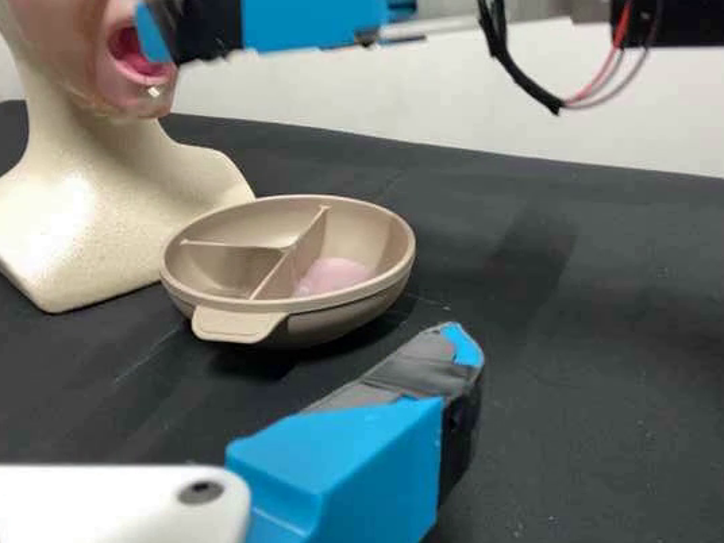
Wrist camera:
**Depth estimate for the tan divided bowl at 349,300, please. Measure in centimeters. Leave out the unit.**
34.9

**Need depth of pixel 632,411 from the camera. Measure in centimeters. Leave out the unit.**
31.2

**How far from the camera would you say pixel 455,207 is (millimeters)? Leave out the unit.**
544

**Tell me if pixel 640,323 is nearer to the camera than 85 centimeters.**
yes

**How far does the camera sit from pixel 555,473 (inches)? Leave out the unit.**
11.0

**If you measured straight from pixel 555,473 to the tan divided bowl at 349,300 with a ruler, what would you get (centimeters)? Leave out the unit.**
14.5

